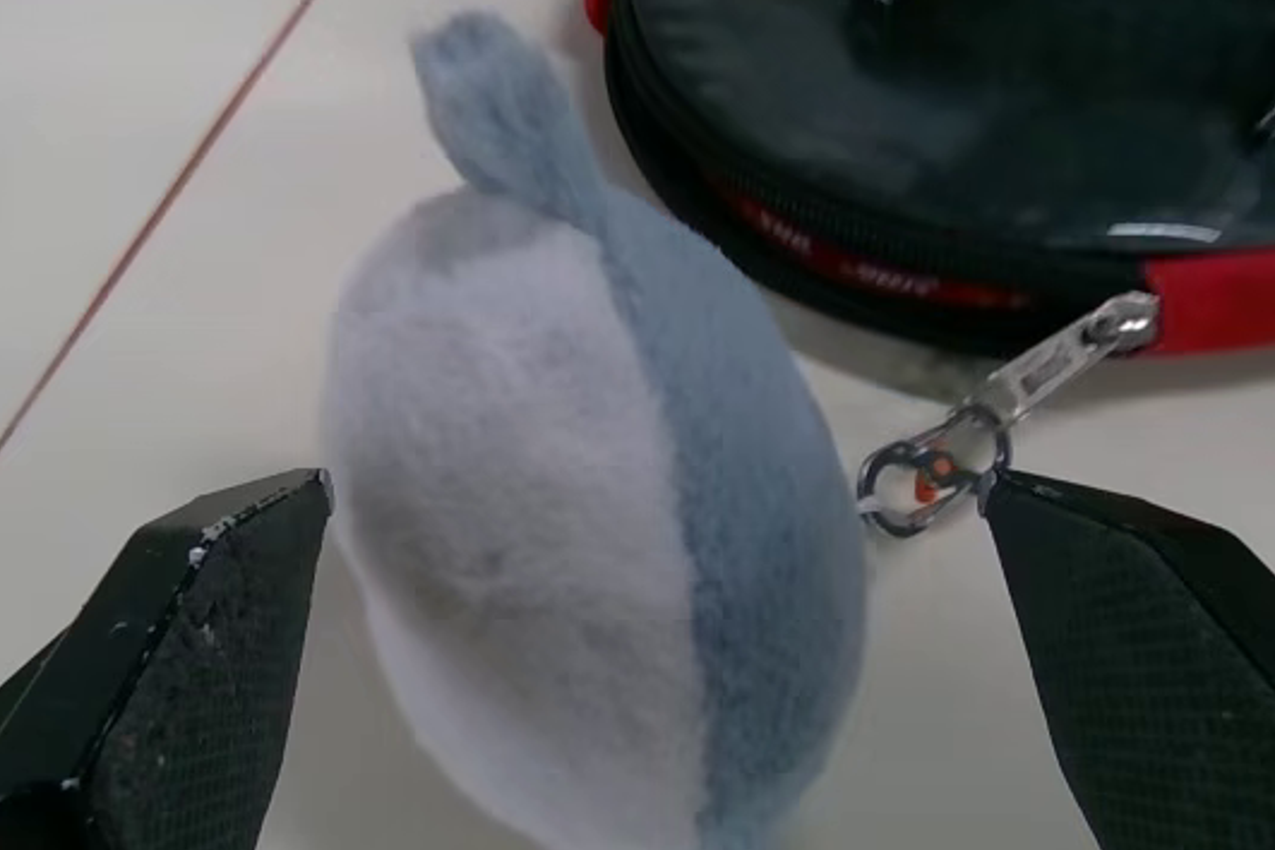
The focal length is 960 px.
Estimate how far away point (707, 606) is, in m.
0.09
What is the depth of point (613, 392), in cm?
9.0
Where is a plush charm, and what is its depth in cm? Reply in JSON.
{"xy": [570, 570], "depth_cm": 9.2}
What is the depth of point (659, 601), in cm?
8.9
